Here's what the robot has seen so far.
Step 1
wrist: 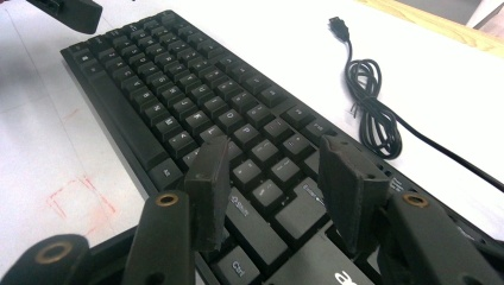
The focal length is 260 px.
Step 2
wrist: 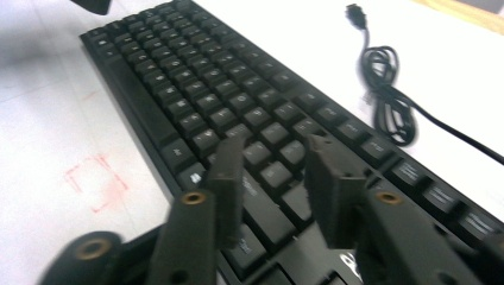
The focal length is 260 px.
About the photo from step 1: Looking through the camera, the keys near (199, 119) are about 7 inches away.
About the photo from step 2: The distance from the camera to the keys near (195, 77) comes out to 8 inches.
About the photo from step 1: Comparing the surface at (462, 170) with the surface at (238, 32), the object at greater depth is the surface at (238, 32).
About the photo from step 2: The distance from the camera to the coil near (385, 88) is 8 inches.
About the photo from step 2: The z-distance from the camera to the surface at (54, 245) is 6 inches.
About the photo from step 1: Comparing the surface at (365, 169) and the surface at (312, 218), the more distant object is the surface at (312, 218).
